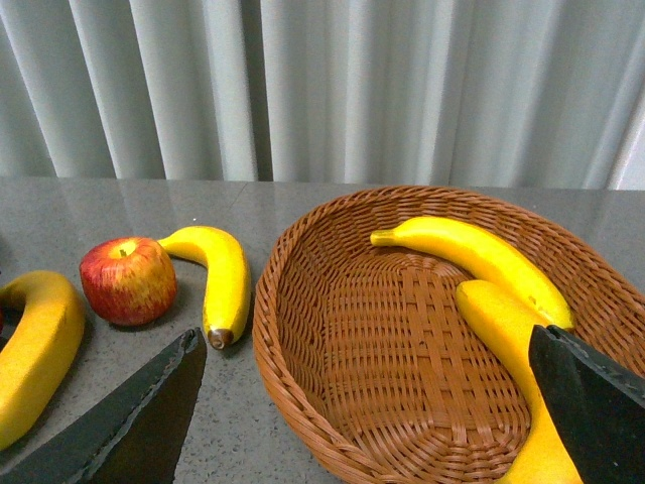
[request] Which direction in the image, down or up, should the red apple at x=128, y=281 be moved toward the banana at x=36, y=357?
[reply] down
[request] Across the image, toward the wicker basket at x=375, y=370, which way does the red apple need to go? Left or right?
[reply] right
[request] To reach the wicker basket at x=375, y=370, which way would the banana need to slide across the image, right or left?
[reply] right
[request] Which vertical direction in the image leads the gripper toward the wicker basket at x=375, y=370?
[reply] down
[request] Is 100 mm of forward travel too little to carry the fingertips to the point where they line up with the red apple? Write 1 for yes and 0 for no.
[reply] 1
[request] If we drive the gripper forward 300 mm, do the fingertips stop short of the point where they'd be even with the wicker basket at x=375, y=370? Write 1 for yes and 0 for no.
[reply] 0
